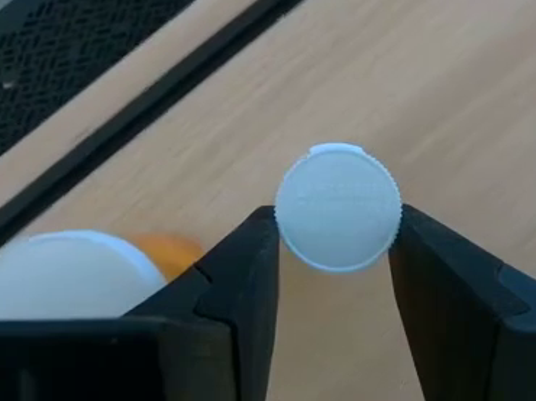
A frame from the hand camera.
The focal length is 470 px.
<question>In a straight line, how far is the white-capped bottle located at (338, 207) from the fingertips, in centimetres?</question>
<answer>1.7 cm</answer>
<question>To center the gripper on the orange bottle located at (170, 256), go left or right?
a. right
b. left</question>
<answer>b</answer>
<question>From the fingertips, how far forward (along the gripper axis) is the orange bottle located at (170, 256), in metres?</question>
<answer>0.017 m</answer>
